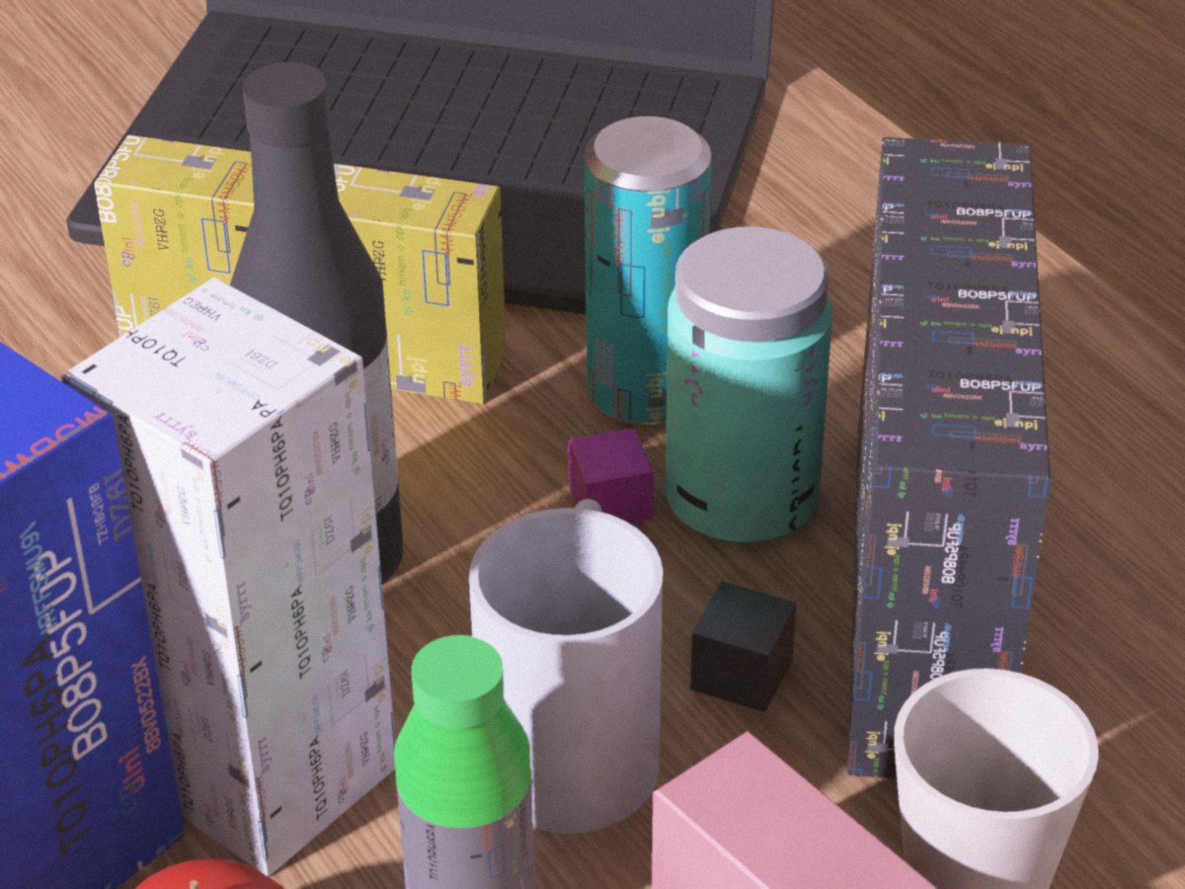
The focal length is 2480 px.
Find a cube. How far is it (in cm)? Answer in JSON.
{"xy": [743, 646], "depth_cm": 95.6}
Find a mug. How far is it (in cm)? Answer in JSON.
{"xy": [581, 678], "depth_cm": 87.3}
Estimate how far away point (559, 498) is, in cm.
106.9
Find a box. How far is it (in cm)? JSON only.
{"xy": [254, 563], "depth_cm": 82.1}
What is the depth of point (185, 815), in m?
0.930
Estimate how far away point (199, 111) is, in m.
1.278
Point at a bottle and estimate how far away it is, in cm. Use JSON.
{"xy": [464, 774], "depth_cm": 81.6}
